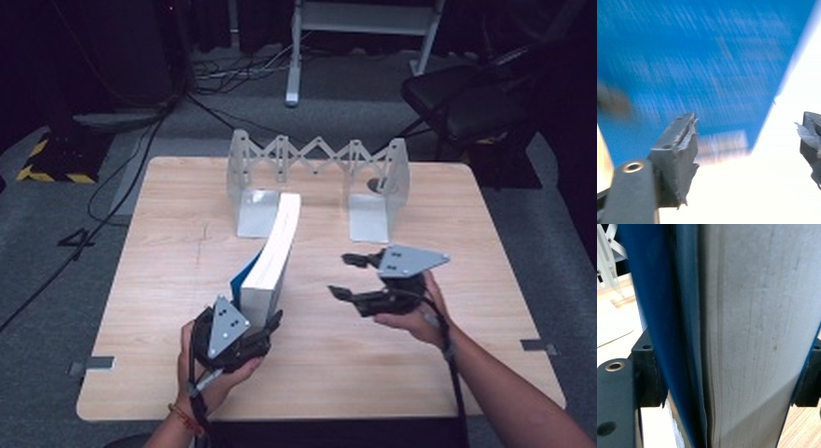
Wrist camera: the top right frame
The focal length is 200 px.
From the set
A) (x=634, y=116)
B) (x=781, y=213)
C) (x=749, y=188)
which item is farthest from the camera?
(x=749, y=188)

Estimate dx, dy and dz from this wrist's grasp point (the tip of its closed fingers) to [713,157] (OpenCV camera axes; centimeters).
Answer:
(-1.6, 4.7, 14.1)

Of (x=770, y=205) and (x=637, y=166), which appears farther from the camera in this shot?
(x=770, y=205)

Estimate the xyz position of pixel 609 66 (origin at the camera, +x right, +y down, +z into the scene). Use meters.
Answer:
(-0.069, -0.032, 0.150)

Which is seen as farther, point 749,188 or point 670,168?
point 749,188

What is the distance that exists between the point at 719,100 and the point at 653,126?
66mm

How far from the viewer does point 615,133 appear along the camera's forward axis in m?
0.194

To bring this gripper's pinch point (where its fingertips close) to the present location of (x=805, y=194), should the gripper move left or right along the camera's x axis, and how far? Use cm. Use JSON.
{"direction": "right", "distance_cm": 9.2}

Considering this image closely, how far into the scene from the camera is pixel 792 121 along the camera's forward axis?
31.7 cm

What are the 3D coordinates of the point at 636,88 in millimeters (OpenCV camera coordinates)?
(-56, -19, 165)

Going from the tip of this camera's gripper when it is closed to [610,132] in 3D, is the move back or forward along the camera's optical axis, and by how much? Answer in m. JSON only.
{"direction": "forward", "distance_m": 0.080}

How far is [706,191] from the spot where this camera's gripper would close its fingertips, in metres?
0.141

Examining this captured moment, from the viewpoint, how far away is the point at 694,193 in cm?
22.3

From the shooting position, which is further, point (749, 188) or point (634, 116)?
point (749, 188)

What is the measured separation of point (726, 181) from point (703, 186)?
0.087 feet

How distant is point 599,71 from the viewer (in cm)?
15.2

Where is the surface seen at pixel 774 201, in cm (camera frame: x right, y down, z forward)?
(7.4, 10.0, 21.9)

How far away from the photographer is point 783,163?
0.841 ft

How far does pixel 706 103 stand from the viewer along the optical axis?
188mm

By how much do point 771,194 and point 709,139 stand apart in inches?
3.77

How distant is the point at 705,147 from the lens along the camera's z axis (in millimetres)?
234

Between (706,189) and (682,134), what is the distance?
16.1 centimetres

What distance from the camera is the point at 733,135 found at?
8.96 inches

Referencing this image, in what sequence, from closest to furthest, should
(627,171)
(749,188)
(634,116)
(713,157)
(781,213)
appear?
(627,171)
(634,116)
(781,213)
(749,188)
(713,157)

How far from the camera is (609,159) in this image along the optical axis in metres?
0.252

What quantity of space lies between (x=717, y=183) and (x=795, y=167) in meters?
0.105
